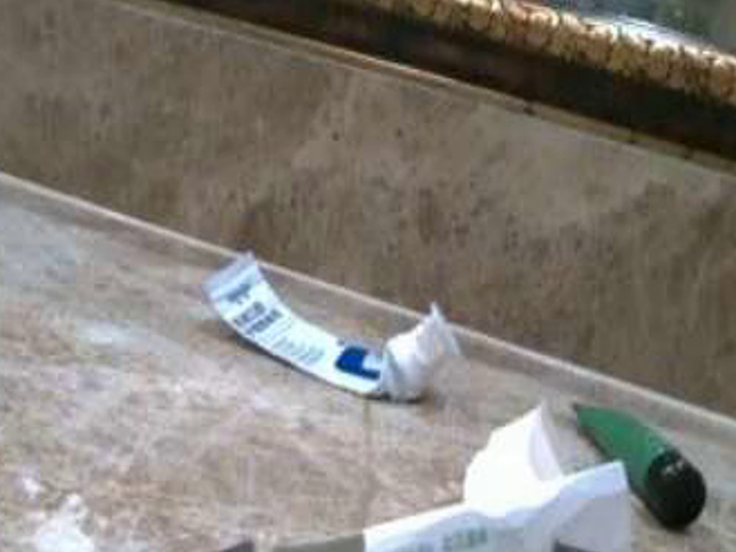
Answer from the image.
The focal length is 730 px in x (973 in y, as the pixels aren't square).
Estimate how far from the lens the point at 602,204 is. approx. 50.2 centimeters
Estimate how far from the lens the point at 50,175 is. approx. 59.4 centimeters
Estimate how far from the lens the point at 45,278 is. approx. 43.5 centimeters
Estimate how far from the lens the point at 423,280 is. approx. 53.5 centimeters
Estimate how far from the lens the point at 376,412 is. approx. 38.1 centimeters
